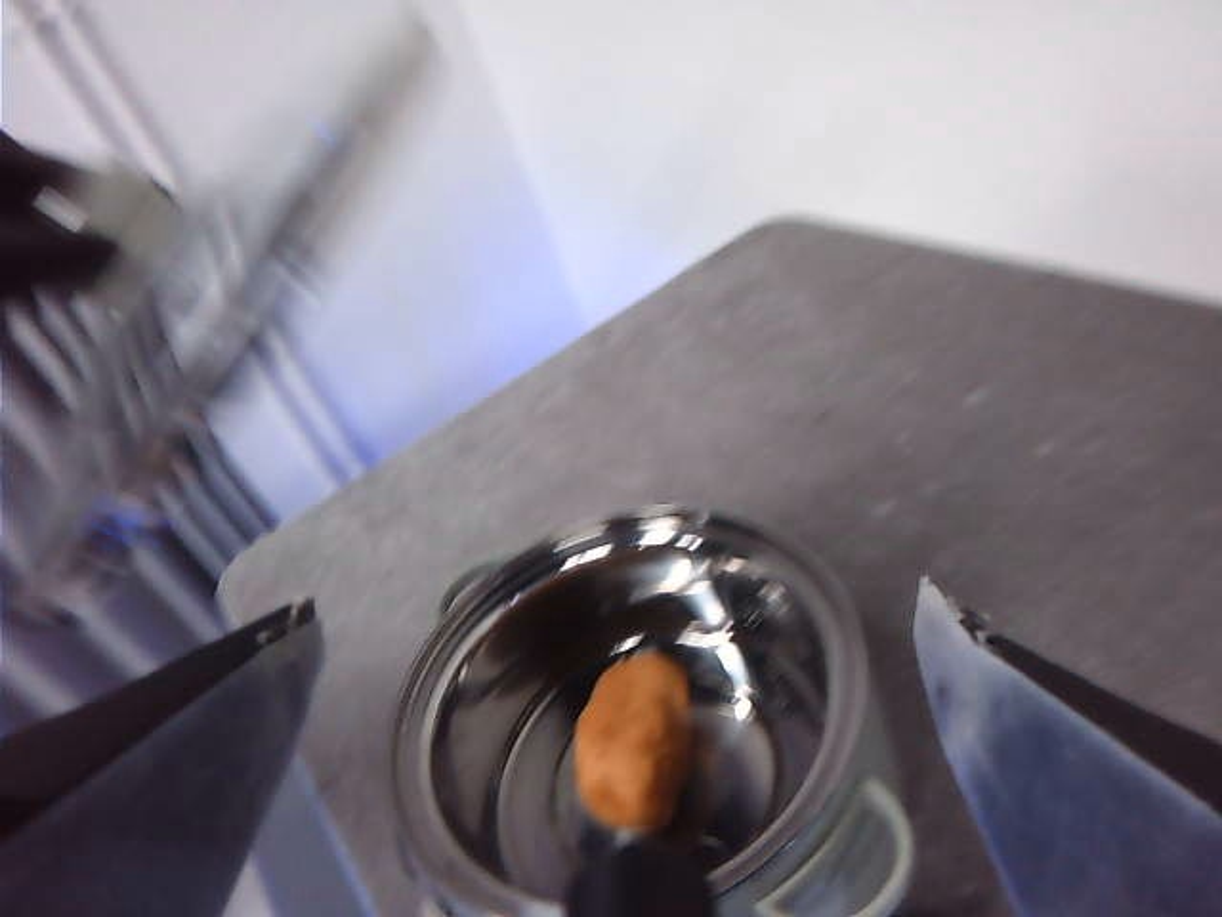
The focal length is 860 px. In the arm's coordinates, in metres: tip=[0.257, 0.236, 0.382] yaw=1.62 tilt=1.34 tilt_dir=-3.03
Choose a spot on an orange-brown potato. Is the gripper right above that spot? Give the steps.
Orange-brown potato: pixel (634, 725)
Where the gripper would land: below the picture
Offset right in the picture ≈ -0.054 m
Offset up in the picture ≈ 0.184 m
Picture right, in the arm's axes = (cos(yaw), sin(yaw)) = (cos(1.62), sin(1.62)) = (-0.049, 0.999)
Picture up, in the arm's axes = (-sin(yaw), cos(yaw)) = (-0.999, -0.049)
Move = offset right · picture right + offset up · picture up = -0.054 · (-0.049, 0.999) + 0.184 · (-0.999, -0.049) = (-0.181, -0.063) m
Target = tip + move = (0.257, 0.236) + (-0.181, -0.063) = (0.076, 0.173) m
Distance to move = √((-0.181)² + (-0.063)²) = 0.192 m
Lined up (within 0.02 m)? 0.192 ≥ 0.02, so no
